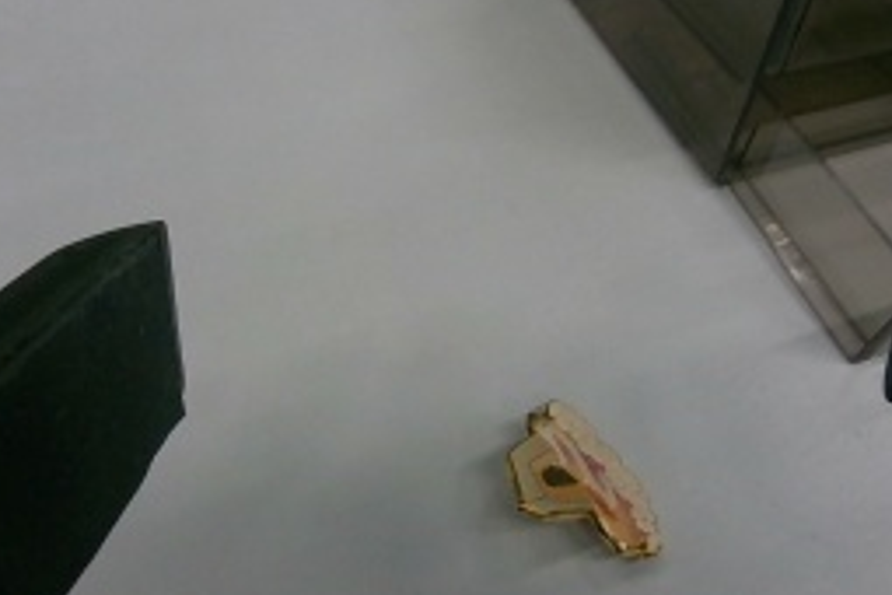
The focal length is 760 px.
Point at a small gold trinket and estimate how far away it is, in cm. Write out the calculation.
Location: (578, 481)
Endpoints: (518, 445), (652, 513)
Apparent span = sqrt((652 - 518)**2 + (513 - 445)**2) = 150 px
True span ~ 3.2 cm
Distance from the camera = focal length * true span / apparent span = 760 * 3.2 / 150 = 16.2 cm
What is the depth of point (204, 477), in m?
0.167
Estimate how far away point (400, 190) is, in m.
0.221
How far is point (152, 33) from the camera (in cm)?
26.6
